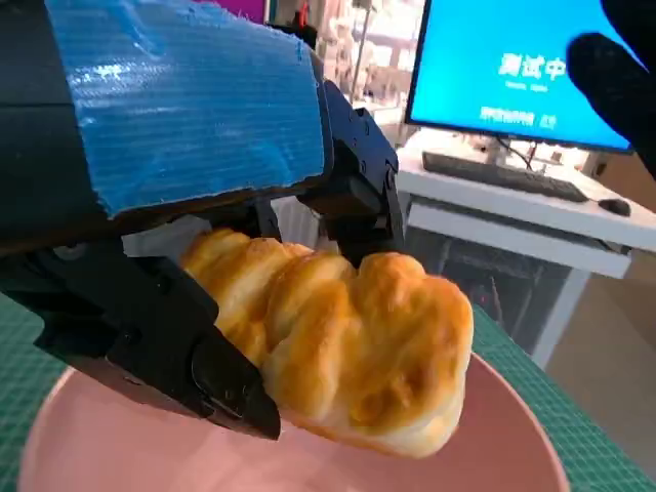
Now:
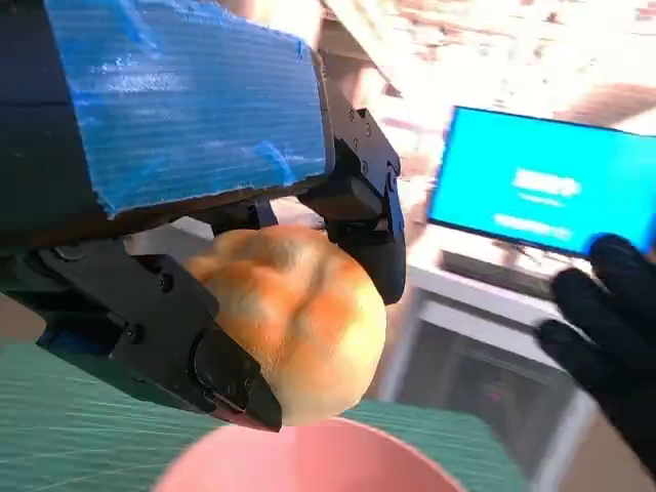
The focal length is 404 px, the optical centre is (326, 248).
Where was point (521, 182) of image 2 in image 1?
[505, 69]
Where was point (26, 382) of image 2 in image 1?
out of view
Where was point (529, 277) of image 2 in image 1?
[516, 172]
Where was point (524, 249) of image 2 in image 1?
[510, 143]
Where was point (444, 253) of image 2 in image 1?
[428, 155]
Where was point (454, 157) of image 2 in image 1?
[432, 48]
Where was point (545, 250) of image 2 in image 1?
[533, 141]
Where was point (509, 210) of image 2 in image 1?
[494, 102]
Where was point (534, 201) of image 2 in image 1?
[519, 88]
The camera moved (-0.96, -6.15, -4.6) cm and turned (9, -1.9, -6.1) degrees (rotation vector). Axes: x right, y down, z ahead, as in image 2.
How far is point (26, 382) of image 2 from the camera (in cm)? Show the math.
In image 1: out of view, so can't triangulate
Depth ≈ 37.9 cm
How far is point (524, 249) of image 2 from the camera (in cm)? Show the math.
In image 1: (510, 143)
Lens distortion: small
Corrected for the turn = (510, 143) rotated by (-9, 1.9, 6.1) degrees = (528, 228)
Parallax in y = 228 - 249 = -21 px
Pixels from centre = 228 - 248 = -20 px
Depth = (focal length × move down - pixels from centre × move ahead) / parallax = (404 × (-6.15) - (-20) × (-4.6)) / (-21) = (-2484.6 - 92) / (-21) = -2576.6 / (-21) = 122.7 cm
